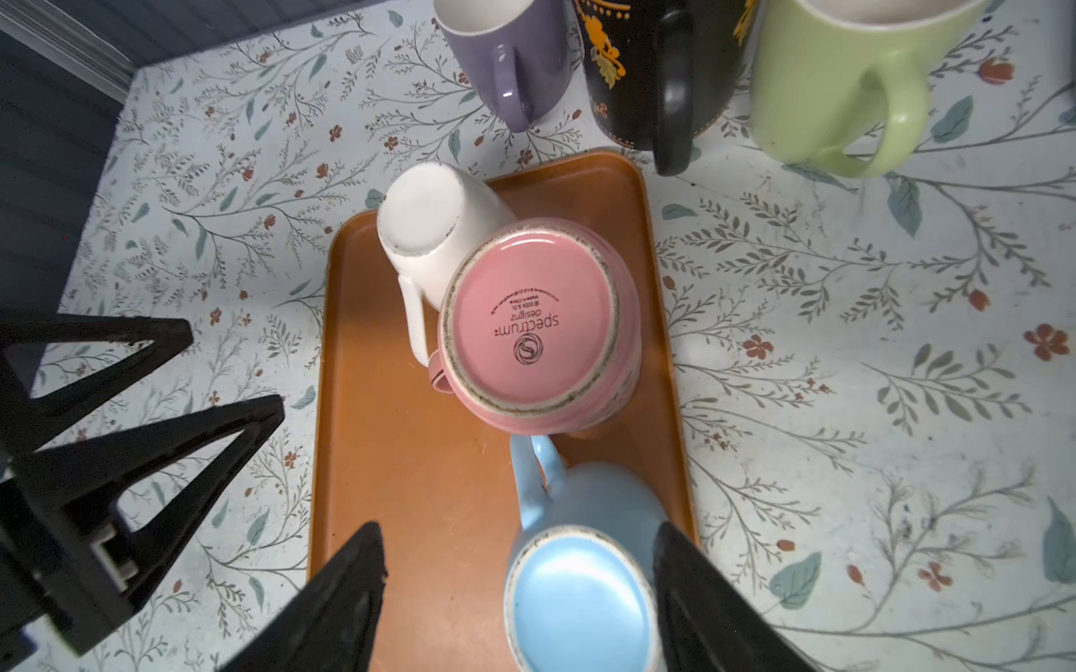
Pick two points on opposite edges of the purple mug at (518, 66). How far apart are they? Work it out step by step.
Actual span ~ 8.2 cm
Edges: (460, 66), (570, 66)
Span in pixels = 570 - 460 = 110 px
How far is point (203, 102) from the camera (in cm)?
46.8
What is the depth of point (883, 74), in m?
0.155
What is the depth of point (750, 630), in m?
0.061
